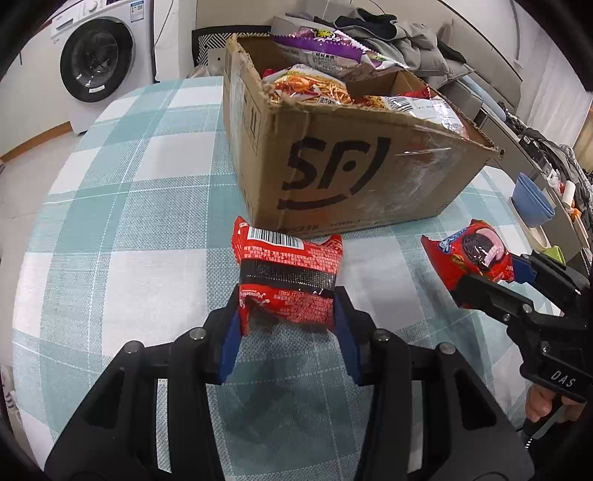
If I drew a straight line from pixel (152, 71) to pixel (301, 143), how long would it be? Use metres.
roughly 1.620 m
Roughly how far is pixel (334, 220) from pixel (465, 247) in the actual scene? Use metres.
That's roughly 0.108 m.
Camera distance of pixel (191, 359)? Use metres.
The camera is 0.062 m from pixel (191, 359).
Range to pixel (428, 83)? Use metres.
About 1.245 m.
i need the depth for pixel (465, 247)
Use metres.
Approximately 0.131 m.
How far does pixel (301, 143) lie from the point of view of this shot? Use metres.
It's roughly 0.106 m from the lens.
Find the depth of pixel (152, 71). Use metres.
It's roughly 1.000 m from the lens.
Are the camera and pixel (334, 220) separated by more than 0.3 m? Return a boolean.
false
